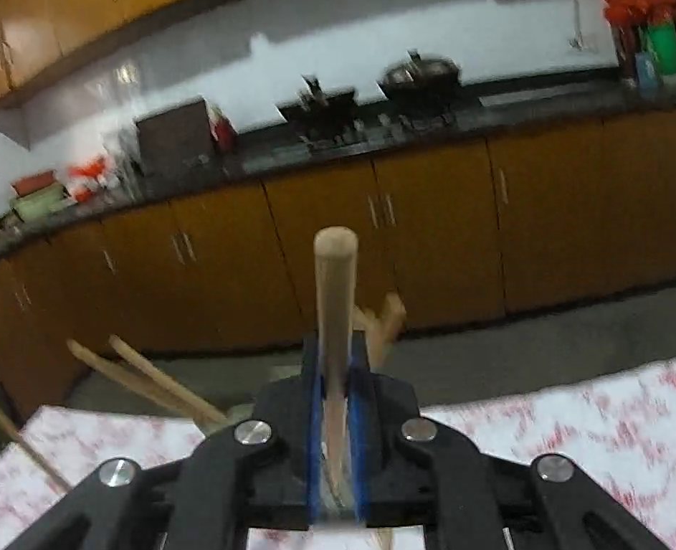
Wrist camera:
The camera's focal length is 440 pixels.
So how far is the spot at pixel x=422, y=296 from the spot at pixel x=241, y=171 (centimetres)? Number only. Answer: 80.2
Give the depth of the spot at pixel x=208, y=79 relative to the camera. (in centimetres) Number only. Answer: 190.2
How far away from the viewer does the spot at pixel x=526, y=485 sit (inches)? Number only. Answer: 2.7
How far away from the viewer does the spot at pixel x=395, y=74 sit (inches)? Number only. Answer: 58.0
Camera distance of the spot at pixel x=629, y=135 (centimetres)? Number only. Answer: 120.9
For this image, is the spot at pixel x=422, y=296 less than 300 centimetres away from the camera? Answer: Yes.
